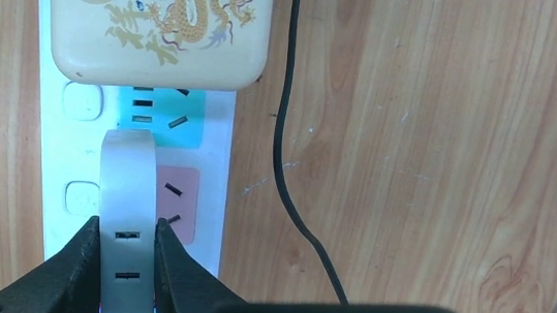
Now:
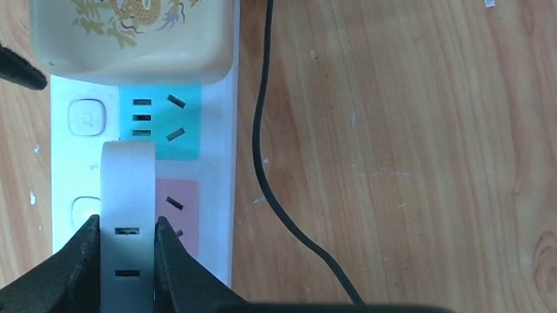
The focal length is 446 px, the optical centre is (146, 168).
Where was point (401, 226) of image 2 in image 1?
[402, 221]
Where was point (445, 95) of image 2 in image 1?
[490, 120]
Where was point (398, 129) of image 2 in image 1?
[438, 137]
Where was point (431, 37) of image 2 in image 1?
[504, 63]
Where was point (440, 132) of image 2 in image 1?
[470, 151]
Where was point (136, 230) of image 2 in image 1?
moved
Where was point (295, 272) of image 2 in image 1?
[296, 236]
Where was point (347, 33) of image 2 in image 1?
[436, 32]
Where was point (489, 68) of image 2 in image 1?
[535, 108]
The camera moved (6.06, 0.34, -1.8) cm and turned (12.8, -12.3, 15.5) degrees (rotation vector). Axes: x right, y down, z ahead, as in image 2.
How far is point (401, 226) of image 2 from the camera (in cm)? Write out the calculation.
Same point in image 1: (402, 221)
Lens distortion: small
With the camera's turn undone = (402, 221) rotated by (-12.8, 12.3, -15.5) degrees = (585, 242)
Parallax in x = 585 - 401 = 184 px
Pixels from centre = 585 - 146 = 439 px
Depth = (focal length * move right - pixels from centre * move ahead) / parallax = (446 * 6.06 - 439 * (-1.8)) / 184 = (2702.76 - (-790.2)) / 184 = 3492.96 / 184 = 19.0 cm
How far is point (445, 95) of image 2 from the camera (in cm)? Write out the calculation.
Same point in image 1: (490, 120)
Lens distortion: small
With the camera's turn undone = (490, 120) rotated by (-12.8, 12.3, -15.5) degrees = (644, 97)
Parallax in x = 644 - 445 = 199 px
Pixels from centre = 644 - 146 = 498 px
Depth = (focal length * move right - pixels from centre * move ahead) / parallax = (446 * 6.06 - 498 * (-1.8)) / 199 = (2702.76 - (-896.4)) / 199 = 3599.16 / 199 = 18.1 cm
